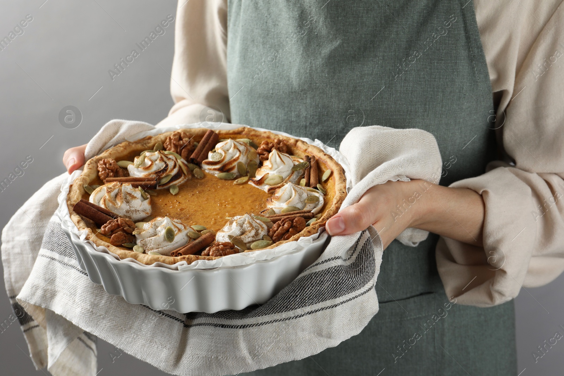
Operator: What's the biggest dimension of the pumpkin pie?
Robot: I'd say 10.8 inches.
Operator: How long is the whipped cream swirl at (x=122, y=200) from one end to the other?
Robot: Maybe 2.3 inches.
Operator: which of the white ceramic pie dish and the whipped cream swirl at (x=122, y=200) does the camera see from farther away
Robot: The farther one is the whipped cream swirl.
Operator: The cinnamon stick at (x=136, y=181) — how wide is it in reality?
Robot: About 0.4 inches.
